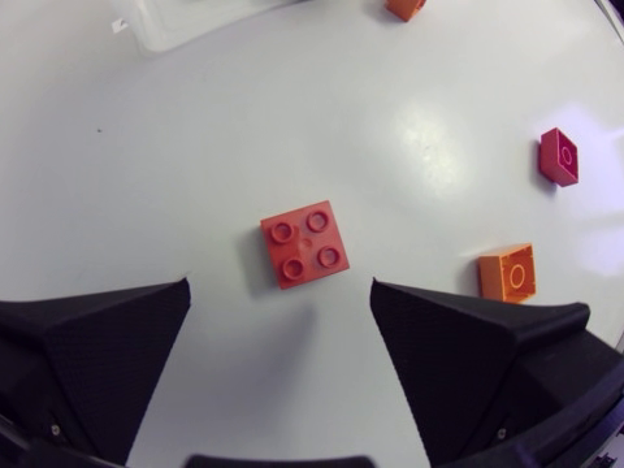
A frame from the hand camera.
Query: What depth does the camera see point [190, 215] at? Answer in a sentence.
Result: The estimated depth of point [190, 215] from the camera is 0.139 m.
Query: How far does point [142, 203] lie from the point of view of this shot? Answer in a sentence.
Result: From the lens, point [142, 203] is about 0.135 m away.
Query: Is it the case that point [462, 94] lies farther from the camera than point [174, 142]?
Result: yes
Query: For point [514, 70] and point [440, 345], how much farther from the camera is the first? Answer in a sentence.
Result: The offset in depth of point [514, 70] relative to point [440, 345] is 0.108 m.
Query: Report the depth value at point [260, 148]. Answer in a sentence.
Result: The distance between the lens and point [260, 148] is 0.145 m.
Query: how far is point [190, 215] from point [174, 142] in real life
Answer in a sentence.
Result: Going straight from point [174, 142] to point [190, 215] covers 0.041 m.
